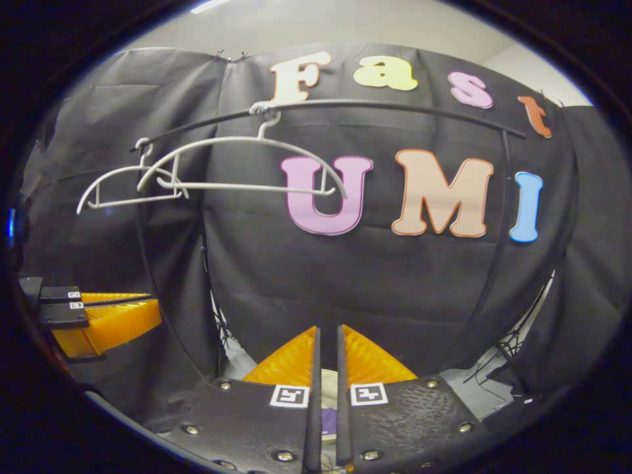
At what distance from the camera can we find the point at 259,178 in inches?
27.90

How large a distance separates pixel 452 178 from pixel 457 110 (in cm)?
30.8

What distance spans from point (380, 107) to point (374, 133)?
1.070 ft

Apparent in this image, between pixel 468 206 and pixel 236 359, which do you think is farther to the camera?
pixel 236 359

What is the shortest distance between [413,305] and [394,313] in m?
0.075

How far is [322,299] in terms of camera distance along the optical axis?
734 mm

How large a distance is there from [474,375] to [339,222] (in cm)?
120.6

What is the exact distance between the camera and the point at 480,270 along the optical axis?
553mm

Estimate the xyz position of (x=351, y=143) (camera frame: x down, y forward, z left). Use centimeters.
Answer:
(-34.4, 60.8, -10.9)

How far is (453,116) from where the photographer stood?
251 mm

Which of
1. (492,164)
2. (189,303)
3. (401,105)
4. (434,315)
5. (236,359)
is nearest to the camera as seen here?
(401,105)

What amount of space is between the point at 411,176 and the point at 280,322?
786 millimetres

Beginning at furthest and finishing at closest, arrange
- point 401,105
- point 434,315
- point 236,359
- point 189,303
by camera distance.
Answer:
point 236,359, point 189,303, point 434,315, point 401,105

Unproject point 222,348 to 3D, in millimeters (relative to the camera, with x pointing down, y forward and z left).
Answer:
(720, 962, 552)

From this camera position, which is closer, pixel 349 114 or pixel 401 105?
pixel 401 105

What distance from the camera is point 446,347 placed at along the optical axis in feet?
2.082

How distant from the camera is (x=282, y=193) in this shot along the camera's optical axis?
2.295ft

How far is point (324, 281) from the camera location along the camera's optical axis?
717mm

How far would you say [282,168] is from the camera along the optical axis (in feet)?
2.243

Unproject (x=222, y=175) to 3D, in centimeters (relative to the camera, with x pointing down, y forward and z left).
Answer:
(-27.6, 73.9, 37.2)

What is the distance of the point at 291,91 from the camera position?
62.7 cm

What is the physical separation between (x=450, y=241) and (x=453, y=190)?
187mm

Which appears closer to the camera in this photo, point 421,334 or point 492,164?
point 492,164
